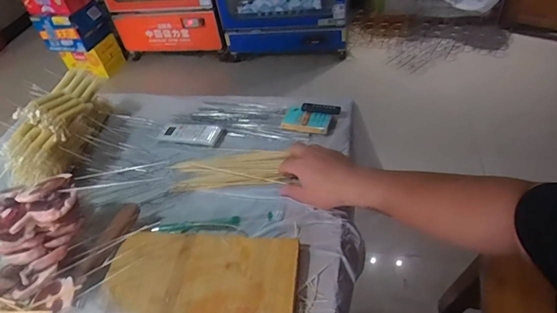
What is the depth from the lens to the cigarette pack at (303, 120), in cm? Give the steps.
Edges: (283, 116), (328, 126)
Actual size across the line of sight ≈ 9.2 cm
Size in the image = √((328 - 283)² + (126 - 116)²) = 46 px
Focal length ≈ 380 px
Depth = focal length × actual size / size in the image = 380 × 9.2 / 46 = 76.0 cm
